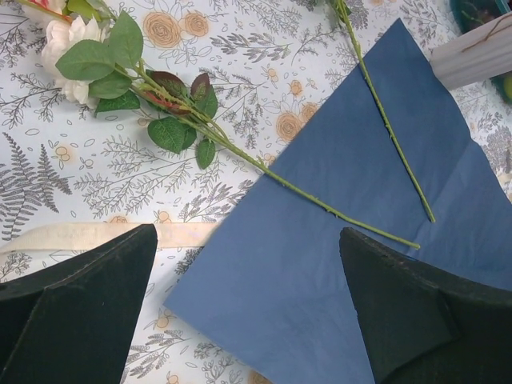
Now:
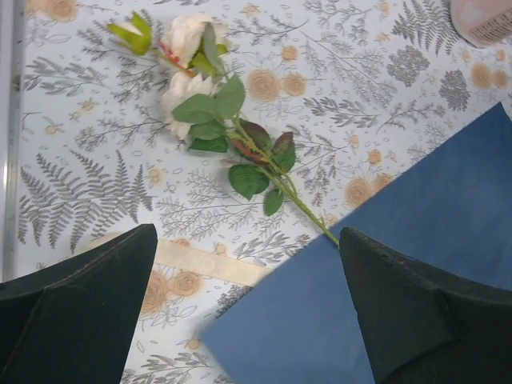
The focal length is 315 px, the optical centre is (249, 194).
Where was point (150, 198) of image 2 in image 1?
[65, 179]
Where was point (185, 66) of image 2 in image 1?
[59, 12]
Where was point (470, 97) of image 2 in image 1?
[369, 14]
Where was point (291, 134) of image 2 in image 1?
[206, 76]
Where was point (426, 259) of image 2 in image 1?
[365, 177]
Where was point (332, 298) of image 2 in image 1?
[289, 235]
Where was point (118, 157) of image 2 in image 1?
[8, 140]
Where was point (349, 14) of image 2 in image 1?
out of view
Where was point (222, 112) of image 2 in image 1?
[121, 61]
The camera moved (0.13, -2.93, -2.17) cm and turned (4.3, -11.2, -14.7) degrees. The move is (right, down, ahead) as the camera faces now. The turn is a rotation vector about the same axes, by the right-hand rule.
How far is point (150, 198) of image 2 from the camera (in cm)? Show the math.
Same point in image 1: (65, 179)
Lens distortion: small
With the camera's turn undone = (65, 179) rotated by (-4.3, 11.2, 14.7) degrees = (146, 168)
Parallax in y = 168 - 198 = -30 px
Pixels from centre = 168 - 194 = -26 px
Depth = (focal length * move down - pixels from centre * move ahead) / parallax = (315 * (-2.93) - (-26) * (-2.17)) / (-30) = (-922.95 - 56.42) / (-30) = -979.37 / (-30) = 32.6 cm
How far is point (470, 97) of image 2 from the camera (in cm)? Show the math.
Same point in image 1: (369, 14)
Lens distortion: small
With the camera's turn undone = (369, 14) rotated by (-4.3, 11.2, 14.7) degrees = (483, 72)
Parallax in y = 72 - 97 = -25 px
Pixels from centre = 72 - 194 = -122 px
Depth = (focal length * move down - pixels from centre * move ahead) / parallax = (315 * (-2.93) - (-122) * (-2.17)) / (-25) = (-922.95 - 264.74) / (-25) = -1187.69 / (-25) = 47.5 cm
